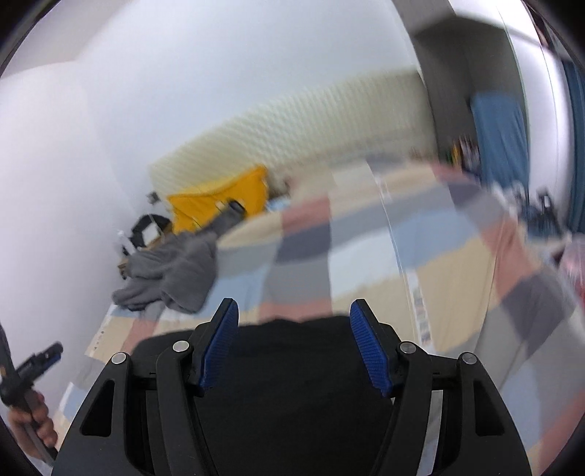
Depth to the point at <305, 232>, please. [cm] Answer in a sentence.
The point at <305, 232> appears at a camera distance of 75.0cm.
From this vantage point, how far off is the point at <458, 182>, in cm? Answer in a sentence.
Looking through the camera, the point at <458, 182> is about 62.9cm away.
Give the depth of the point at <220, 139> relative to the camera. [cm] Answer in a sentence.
In camera coordinates, the point at <220, 139> has a depth of 109.2cm.
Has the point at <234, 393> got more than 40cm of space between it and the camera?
no
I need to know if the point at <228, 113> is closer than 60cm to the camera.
no
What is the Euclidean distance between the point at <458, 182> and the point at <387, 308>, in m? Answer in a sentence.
The point at <458, 182> and the point at <387, 308> are 0.590m apart.
